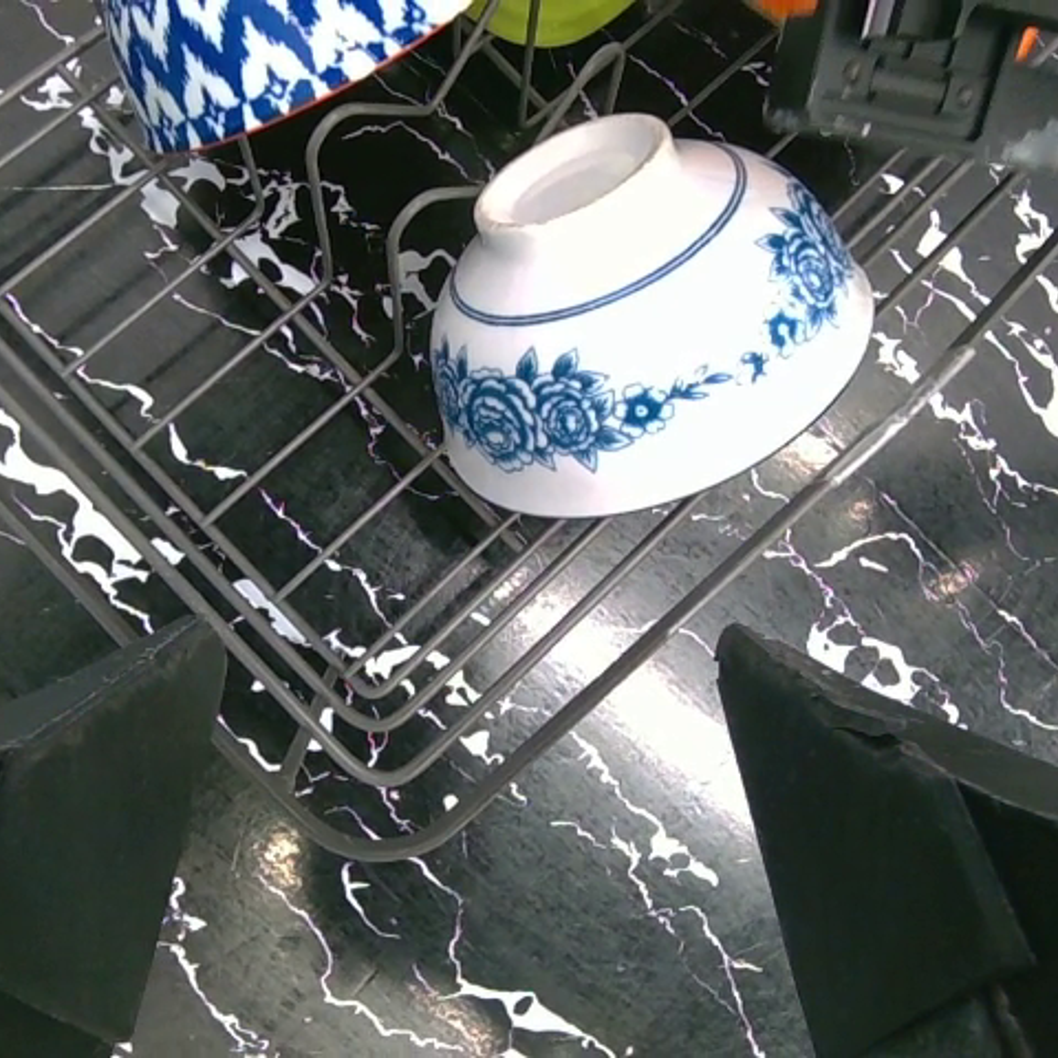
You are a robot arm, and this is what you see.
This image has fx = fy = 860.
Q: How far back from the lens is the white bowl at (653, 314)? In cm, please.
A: Maybe 18.0 cm.
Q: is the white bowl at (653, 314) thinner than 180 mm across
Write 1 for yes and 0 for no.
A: 1
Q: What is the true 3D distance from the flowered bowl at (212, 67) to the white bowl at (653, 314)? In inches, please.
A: Around 4.5 in.
